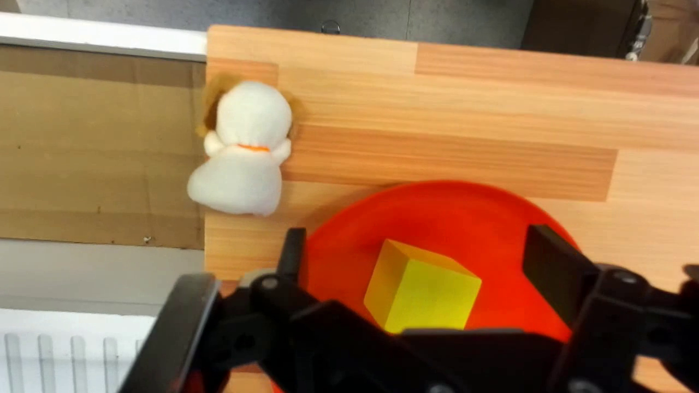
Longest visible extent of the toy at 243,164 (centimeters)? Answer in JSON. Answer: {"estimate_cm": 7.2}
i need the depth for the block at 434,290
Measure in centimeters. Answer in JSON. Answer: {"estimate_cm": 19.8}
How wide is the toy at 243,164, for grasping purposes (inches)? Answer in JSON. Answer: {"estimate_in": 1.7}
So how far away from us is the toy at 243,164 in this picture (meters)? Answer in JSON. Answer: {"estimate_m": 0.207}
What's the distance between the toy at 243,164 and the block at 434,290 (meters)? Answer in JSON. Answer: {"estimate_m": 0.116}
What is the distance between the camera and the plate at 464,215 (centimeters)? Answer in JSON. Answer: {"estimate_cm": 24.2}
